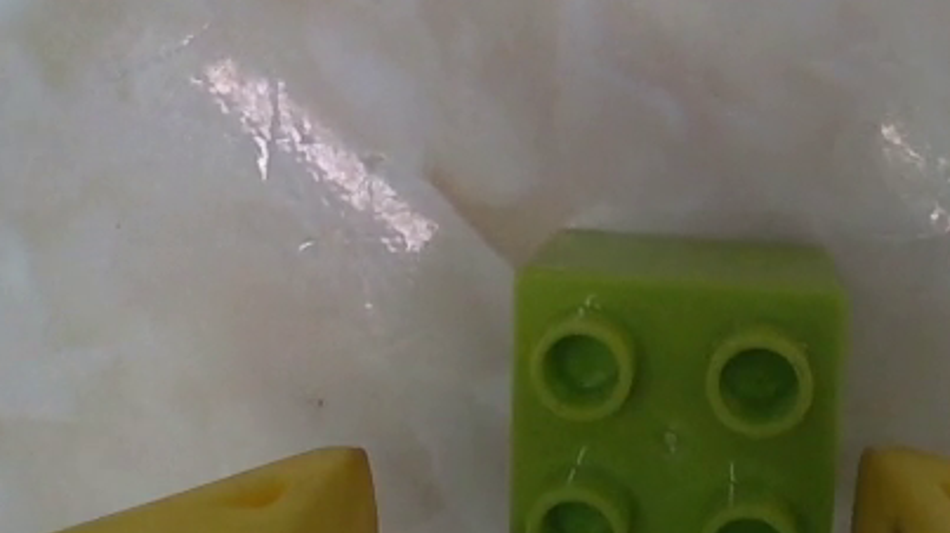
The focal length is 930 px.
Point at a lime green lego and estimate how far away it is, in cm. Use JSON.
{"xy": [675, 418], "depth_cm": 8.7}
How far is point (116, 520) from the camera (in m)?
0.074
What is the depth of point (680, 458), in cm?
8.7
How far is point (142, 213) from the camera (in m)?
0.114
